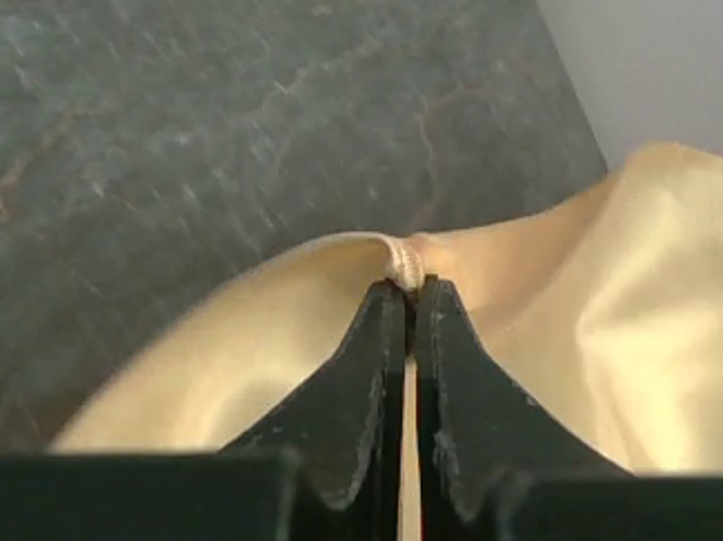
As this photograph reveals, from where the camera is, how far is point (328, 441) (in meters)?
0.085

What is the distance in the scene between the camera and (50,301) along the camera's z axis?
0.839ft

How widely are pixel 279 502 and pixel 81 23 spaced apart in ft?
0.948

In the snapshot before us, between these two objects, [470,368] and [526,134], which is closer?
[470,368]

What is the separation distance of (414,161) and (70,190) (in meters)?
0.186

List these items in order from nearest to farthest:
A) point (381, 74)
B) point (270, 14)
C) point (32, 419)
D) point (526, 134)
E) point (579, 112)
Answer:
point (32, 419), point (270, 14), point (381, 74), point (526, 134), point (579, 112)

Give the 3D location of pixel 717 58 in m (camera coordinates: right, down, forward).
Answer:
(0.246, -0.146, 0.576)

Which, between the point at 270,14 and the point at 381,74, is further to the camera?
the point at 381,74

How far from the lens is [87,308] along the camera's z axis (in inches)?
10.37

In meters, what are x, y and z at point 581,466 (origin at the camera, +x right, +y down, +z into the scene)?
(0.021, 0.018, 0.081)

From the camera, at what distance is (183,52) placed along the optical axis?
0.324m

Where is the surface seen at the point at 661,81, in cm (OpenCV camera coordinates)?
(21.5, -13.5, 60.2)

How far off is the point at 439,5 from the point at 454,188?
0.395ft

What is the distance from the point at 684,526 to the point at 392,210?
35.8 centimetres

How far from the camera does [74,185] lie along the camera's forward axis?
273mm

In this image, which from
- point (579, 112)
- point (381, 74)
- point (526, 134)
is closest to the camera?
point (381, 74)

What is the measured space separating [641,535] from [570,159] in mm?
534

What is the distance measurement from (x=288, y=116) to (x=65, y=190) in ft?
0.366

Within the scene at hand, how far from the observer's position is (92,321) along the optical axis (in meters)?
0.263

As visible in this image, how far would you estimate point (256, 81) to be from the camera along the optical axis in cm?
34.9

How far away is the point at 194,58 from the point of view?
0.328 metres

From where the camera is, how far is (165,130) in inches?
12.04
